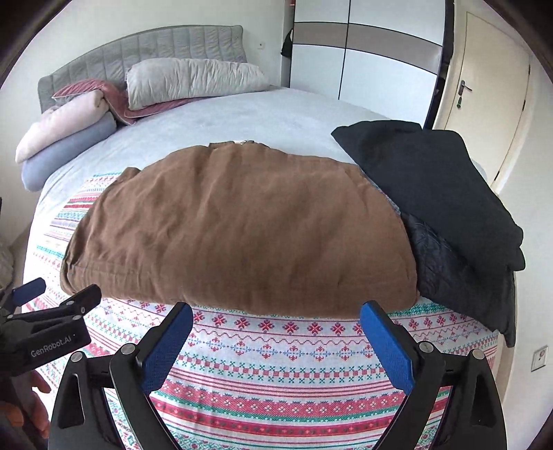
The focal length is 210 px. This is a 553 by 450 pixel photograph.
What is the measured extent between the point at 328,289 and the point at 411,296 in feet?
0.368

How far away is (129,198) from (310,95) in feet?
4.343

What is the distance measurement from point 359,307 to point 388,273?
0.195 ft

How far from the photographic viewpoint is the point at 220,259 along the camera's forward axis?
241 mm

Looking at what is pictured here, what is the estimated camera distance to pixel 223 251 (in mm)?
247

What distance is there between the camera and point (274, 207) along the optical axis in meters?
0.302

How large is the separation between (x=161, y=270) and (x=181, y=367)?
0.383ft

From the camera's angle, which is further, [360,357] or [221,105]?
[221,105]

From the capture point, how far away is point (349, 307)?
0.725 feet

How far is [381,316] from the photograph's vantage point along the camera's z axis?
9.1cm

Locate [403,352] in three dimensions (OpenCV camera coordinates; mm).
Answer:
(49, 43, 64)

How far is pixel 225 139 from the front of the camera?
61.2 centimetres

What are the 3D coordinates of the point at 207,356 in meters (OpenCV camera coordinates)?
(-0.079, 0.130, 0.211)

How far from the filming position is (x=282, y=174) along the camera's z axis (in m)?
0.362

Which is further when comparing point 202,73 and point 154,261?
point 202,73

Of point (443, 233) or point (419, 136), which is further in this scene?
point (419, 136)

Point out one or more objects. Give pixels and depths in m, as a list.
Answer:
- quilted black jacket (446,273): 0.234 m

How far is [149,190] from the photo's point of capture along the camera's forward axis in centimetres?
31.4
